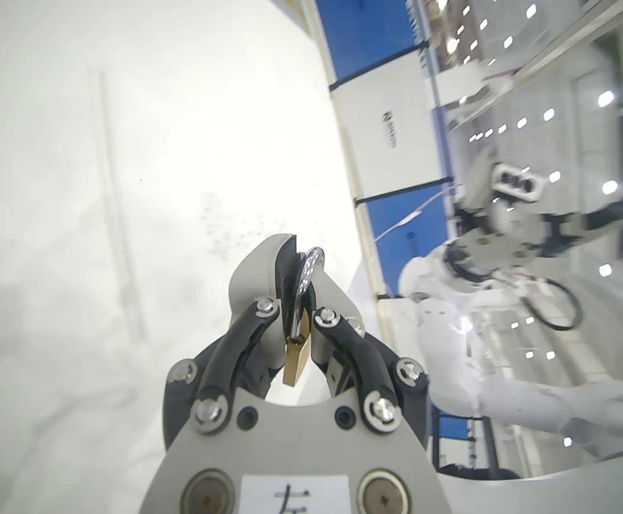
Looking at this photo, what's the depth of the point at column 553, row 221 in cm? Don't use digits.

twenty-one centimetres

Looking at this photo, what's the depth of the point at column 304, row 220 in cm? Don't use digits.

forty centimetres

Looking at this photo, what's the depth of the point at column 175, row 353 in cm? Don't use digits.

eighteen centimetres

Looking at this photo, what's the depth of the point at column 446, row 181 in cm? Don't use digits.

two hundred fifty-six centimetres

Looking at this photo, what's the depth of the point at column 365, row 216 in cm? Don't use digits.

three hundred fifteen centimetres

Looking at this photo, what's the depth of the point at column 440, row 214 in cm? Don't use digits.

two hundred seventy-two centimetres

